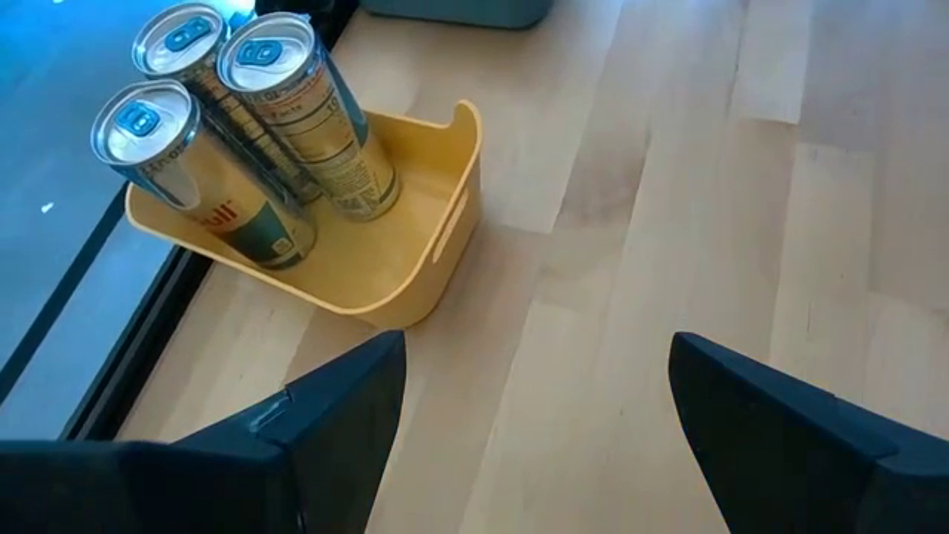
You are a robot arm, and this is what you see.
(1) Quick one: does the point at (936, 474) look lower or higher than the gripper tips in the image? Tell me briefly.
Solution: The point at (936, 474) is lower in the image.
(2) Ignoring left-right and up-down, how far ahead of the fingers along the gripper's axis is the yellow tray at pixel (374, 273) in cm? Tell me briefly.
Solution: 21.6 cm.
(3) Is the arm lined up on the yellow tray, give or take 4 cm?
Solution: No
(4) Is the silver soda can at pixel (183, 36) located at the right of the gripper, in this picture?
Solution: No
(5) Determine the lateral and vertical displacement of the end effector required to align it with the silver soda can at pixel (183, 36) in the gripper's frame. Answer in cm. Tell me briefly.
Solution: Go 17.0 cm left and 8.7 cm up.
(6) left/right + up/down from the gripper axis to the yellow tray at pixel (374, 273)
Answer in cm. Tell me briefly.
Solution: Shift 8.3 cm left and 6.0 cm down.
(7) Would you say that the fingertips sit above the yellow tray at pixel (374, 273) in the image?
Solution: No.
